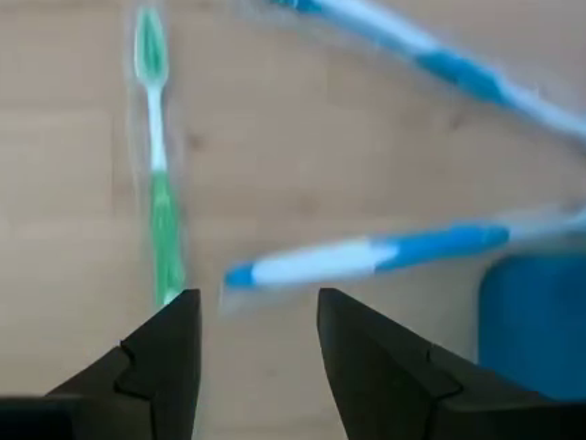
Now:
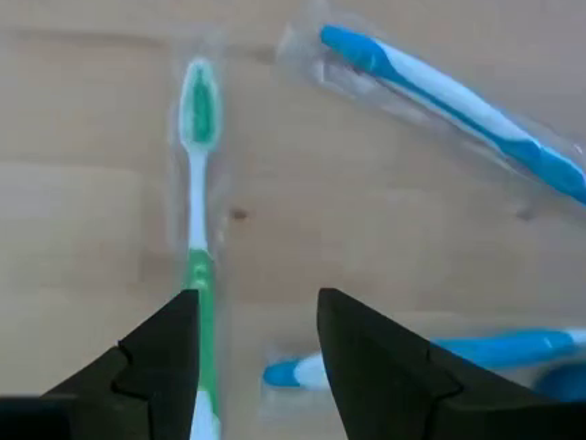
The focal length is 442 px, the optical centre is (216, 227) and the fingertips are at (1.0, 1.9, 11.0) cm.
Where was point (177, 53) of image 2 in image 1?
[127, 8]
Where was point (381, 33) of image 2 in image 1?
out of view
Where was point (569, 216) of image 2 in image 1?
[496, 121]
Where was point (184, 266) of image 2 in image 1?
[148, 190]
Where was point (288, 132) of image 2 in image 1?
[230, 67]
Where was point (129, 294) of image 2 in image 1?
[102, 217]
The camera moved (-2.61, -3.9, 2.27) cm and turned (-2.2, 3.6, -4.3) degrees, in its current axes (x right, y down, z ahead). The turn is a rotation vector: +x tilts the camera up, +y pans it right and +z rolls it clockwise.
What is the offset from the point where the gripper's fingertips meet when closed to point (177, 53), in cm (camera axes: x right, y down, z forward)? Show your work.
In image 1: (127, 8)
Lens distortion: small
With the camera's turn undone = (127, 8) rotated by (2.2, -3.6, 4.3) degrees = (114, -24)
Shift in y = -24 - 53 = -77 px
Pixels from centre = -24 - 227 = -251 px
Depth = (focal length * move down - pixels from centre * move ahead) / shift = (442 * (-3.9) - (-251) * 2.27) / (-77) = (-1723.8 - (-569.77)) / (-77) = -1154.03 / (-77) = 15.0 cm
Right of the camera = (x - centre x) * depth / focal length = (177 - 216) * 15.0 / 442 = -1.3 cm
Down from the camera = (y - centre y) * depth / focal length = (53 - 227) * 15.0 / 442 = -5.9 cm
Offset = (right, down, depth) - fingertips = (-1.3, -5.9, 15.0) - (1.0, 1.9, 11.0) = (-2.3, -7.8, 4.0) cm
Would closing now pinch that exact spot? no
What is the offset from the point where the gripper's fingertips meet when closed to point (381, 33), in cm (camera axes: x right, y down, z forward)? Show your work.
In image 1: out of view, so can't triangulate
Depth by eye ~ 15.5 cm
Right of the camera = (x - centre x) * depth / focal length = (381 - 216) * 15.5 / 442 = 5.8 cm
Down from the camera = (y - centre y) * depth / focal length = (33 - 227) * 15.5 / 442 = -6.8 cm
Offset = (right, down, depth) - fingertips = (5.8, -6.8, 15.5) - (1.0, 1.9, 11.0) = (4.8, -8.7, 4.5) cm
Would closing now pinch that exact spot? no
